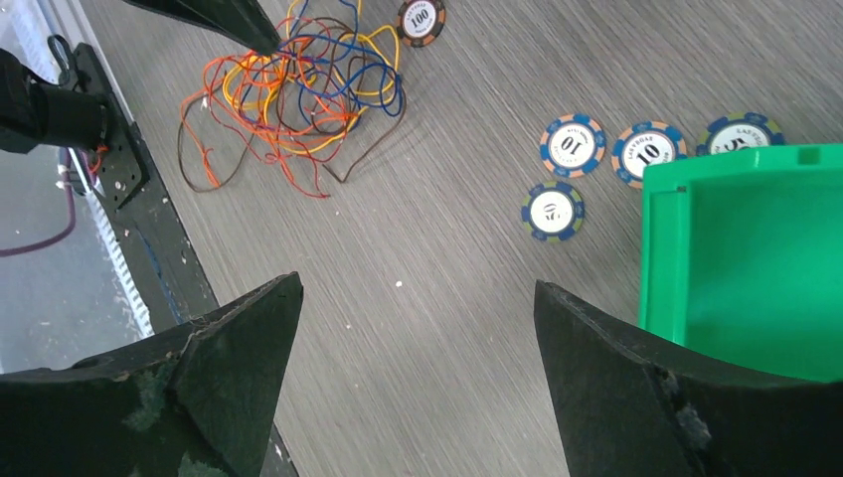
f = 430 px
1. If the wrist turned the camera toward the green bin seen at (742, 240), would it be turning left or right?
right
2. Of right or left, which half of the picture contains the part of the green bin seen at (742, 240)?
right
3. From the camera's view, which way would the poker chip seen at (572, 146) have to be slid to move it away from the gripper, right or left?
right
